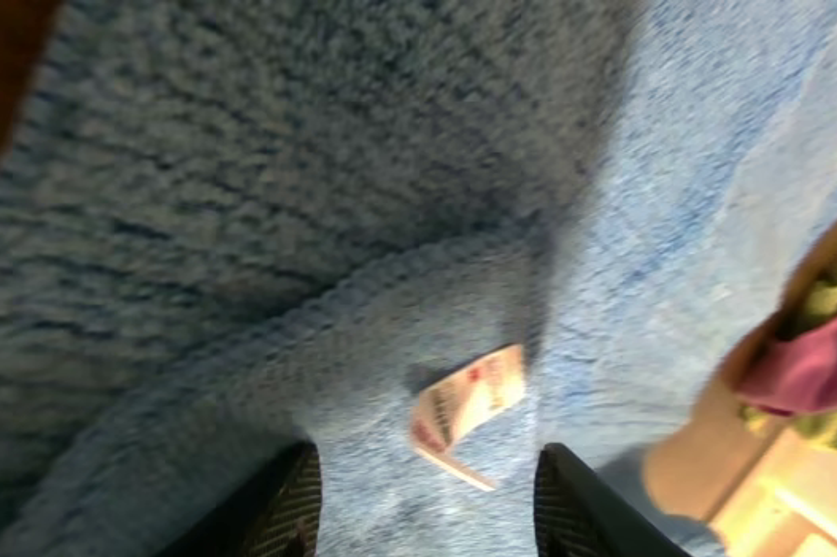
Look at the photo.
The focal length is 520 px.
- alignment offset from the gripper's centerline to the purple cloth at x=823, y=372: Right 28 cm; down 14 cm.
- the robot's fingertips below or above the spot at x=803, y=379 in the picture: Below.
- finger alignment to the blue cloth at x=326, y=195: Left 1 cm; up 5 cm.
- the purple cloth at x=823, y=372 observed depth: 35 cm.
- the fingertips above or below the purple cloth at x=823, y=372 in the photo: Below.
